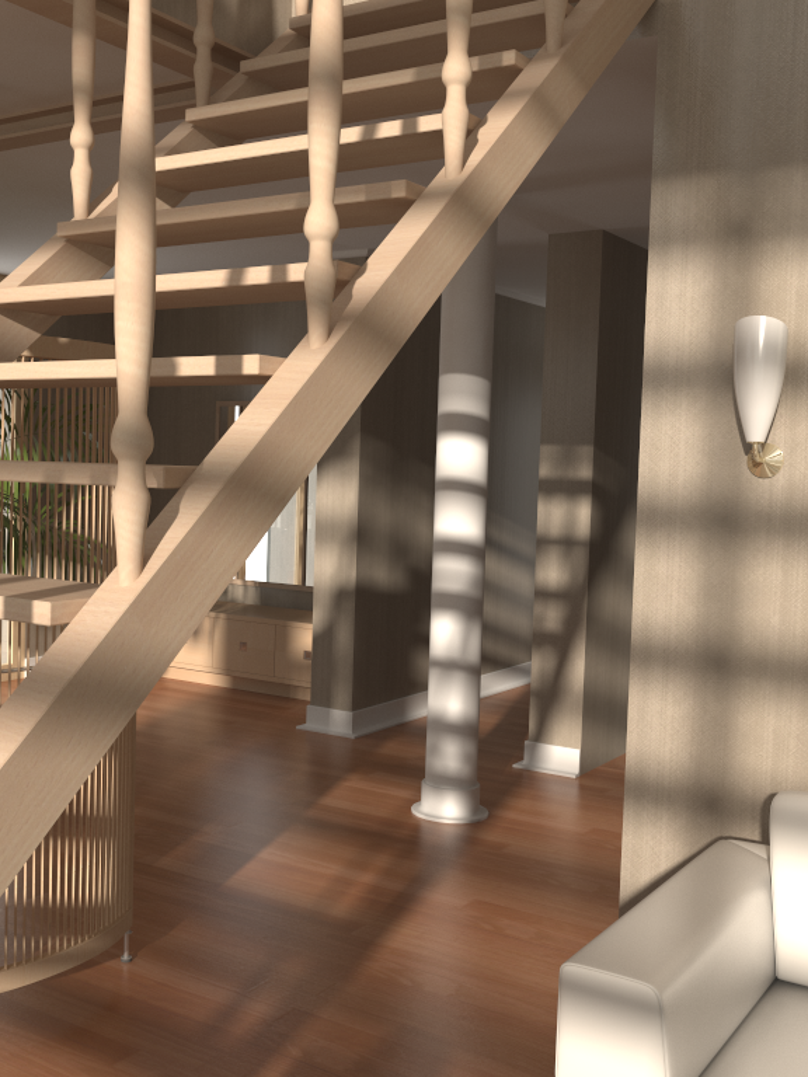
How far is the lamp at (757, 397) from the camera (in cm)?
278.2
